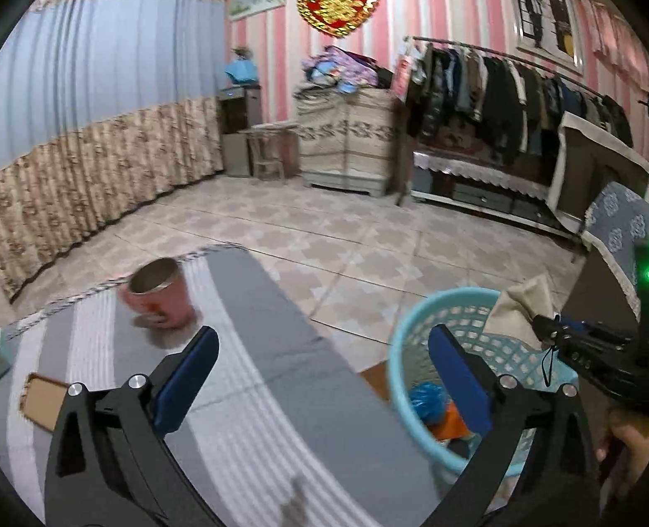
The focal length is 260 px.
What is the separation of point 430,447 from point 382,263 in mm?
1131

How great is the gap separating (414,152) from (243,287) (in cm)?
182.3

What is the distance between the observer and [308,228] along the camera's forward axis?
1565 mm

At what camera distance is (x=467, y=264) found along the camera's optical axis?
1234mm

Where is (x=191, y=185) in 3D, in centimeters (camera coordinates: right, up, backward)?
(-149.8, 87.3, -251.7)

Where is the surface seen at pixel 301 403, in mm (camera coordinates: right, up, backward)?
(-21, -130, -213)

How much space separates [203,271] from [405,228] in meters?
1.400

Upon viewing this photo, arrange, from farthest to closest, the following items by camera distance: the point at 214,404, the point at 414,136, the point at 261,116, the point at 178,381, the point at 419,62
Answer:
the point at 261,116
the point at 414,136
the point at 419,62
the point at 214,404
the point at 178,381

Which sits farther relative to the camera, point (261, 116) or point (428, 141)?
point (261, 116)

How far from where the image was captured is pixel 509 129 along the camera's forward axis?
1.213 metres

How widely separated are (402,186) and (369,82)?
35.97 inches

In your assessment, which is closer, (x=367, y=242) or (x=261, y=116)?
(x=367, y=242)

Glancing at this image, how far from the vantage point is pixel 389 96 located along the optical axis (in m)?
1.519

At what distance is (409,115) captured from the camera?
1.722 meters

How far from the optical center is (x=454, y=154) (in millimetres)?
1744

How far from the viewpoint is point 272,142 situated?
240.7cm

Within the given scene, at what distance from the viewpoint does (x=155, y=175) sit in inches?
81.43

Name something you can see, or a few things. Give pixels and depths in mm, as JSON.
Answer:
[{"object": "basket", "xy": [409, 325], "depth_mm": 264}, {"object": "grey striped tablecloth", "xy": [260, 366], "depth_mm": 245}, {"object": "red cup", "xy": [158, 294], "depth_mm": 240}]
